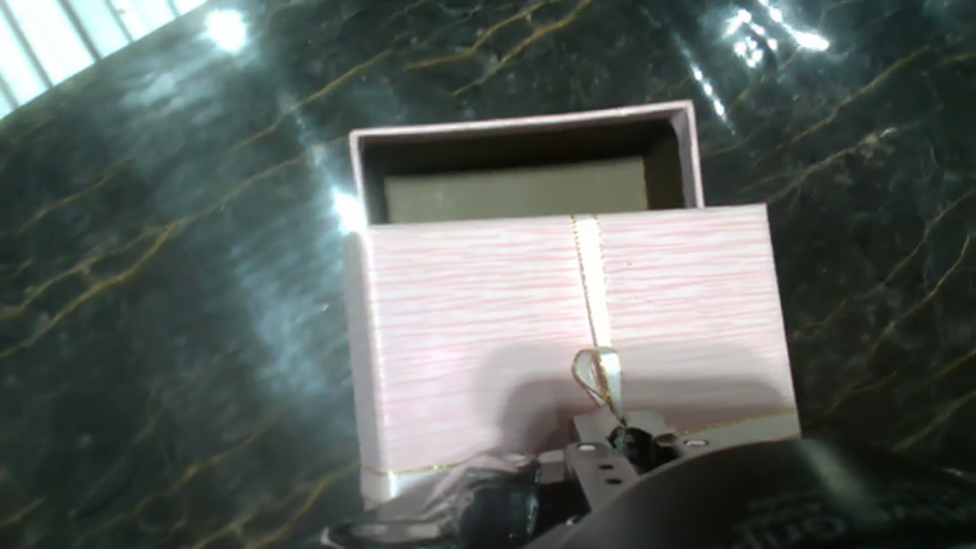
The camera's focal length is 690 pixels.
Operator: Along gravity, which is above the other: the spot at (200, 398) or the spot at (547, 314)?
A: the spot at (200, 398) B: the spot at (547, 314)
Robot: B: the spot at (547, 314)
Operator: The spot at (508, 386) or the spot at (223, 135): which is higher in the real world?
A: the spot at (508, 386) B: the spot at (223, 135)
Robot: A: the spot at (508, 386)
